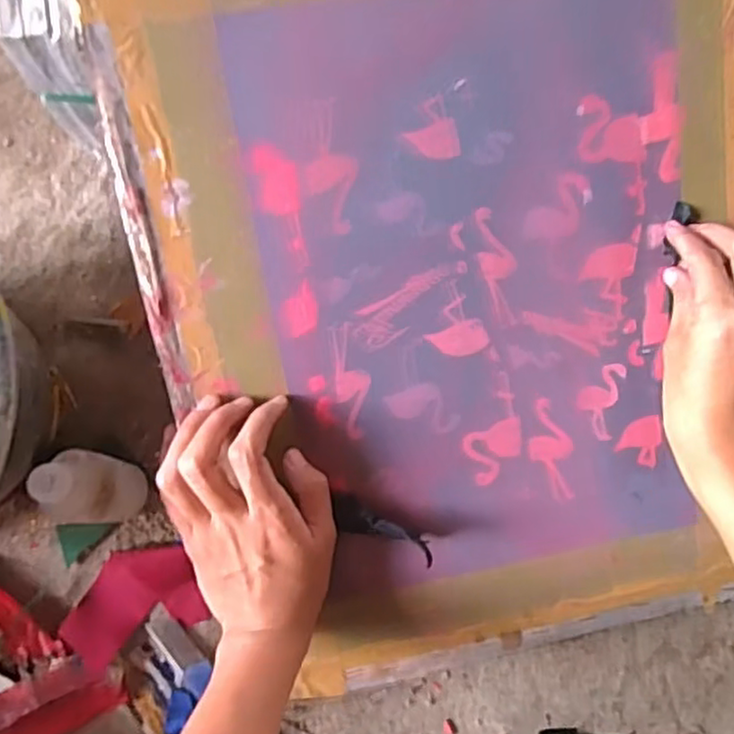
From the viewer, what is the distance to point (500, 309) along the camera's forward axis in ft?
1.242

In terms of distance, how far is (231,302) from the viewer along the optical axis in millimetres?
370

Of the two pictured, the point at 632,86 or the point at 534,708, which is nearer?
the point at 632,86

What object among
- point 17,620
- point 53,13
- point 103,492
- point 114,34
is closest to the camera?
point 114,34

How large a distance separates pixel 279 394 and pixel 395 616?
6.17 inches

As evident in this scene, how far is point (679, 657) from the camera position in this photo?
1.509 ft

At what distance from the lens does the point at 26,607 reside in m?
0.468

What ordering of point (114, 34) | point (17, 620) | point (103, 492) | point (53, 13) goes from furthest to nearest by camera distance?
point (17, 620), point (103, 492), point (53, 13), point (114, 34)

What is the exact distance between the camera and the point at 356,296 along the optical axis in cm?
37.2

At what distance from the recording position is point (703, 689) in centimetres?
45.5

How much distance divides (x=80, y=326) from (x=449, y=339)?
0.887 ft

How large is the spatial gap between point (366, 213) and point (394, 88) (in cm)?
6.4

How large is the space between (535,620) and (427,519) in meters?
0.101

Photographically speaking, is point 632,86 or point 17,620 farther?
point 17,620

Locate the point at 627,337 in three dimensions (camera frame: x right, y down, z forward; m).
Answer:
(0.154, -0.018, 0.388)

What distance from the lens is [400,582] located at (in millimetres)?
411

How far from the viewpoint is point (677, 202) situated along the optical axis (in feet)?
1.214

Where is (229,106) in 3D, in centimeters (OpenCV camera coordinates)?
(-6.7, -13.0, 34.8)

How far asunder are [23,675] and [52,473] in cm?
16.4

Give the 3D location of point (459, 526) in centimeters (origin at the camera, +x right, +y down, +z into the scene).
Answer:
(5.7, 9.6, 40.9)

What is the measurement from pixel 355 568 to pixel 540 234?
0.724ft

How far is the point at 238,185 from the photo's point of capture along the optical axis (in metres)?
0.356
